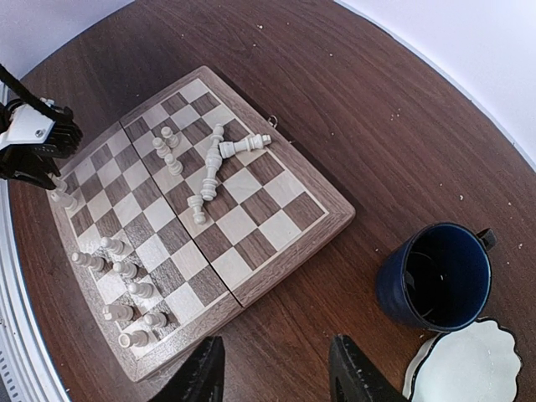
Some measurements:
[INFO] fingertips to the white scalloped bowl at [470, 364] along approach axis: 0.06 m
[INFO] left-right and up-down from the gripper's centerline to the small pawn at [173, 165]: 0.11 m left, 0.00 m up
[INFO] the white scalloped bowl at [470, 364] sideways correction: 0.21 m right
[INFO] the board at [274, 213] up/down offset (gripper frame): 0.04 m down
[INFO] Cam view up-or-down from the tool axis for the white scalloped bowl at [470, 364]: down
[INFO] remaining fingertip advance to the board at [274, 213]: 0.19 m
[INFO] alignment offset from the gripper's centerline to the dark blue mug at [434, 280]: 0.17 m right, 0.09 m down
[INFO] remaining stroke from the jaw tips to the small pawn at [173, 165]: 0.22 m
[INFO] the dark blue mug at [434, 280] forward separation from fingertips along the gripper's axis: 0.14 m
